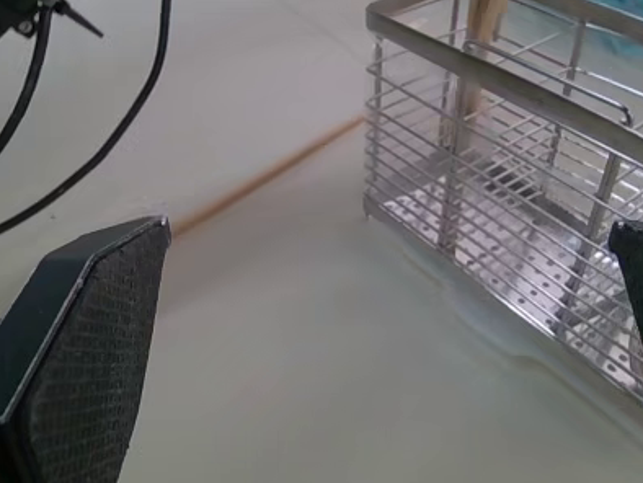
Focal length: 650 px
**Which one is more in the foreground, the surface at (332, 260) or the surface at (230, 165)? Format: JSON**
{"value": "surface at (332, 260)"}

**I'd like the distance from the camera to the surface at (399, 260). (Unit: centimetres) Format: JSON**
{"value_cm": 37.7}

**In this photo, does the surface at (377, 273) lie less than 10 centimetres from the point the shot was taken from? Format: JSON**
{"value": false}

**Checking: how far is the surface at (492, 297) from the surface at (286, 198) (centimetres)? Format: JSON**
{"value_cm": 14.5}

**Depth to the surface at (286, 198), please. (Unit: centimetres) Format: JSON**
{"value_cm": 41.7}

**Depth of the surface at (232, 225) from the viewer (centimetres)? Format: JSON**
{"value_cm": 39.8}

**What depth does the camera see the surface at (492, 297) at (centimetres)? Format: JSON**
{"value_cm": 34.8}

